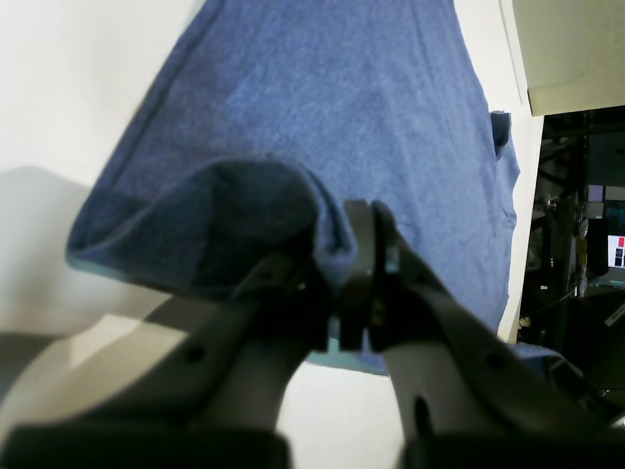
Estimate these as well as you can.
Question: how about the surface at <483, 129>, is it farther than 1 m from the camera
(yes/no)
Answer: no

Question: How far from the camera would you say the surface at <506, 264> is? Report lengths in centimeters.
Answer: 63.8 cm

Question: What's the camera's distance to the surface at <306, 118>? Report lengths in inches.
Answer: 9.1 in

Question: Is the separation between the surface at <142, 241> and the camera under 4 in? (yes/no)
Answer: no

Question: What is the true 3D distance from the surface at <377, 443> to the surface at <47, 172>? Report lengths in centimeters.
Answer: 32.4 cm

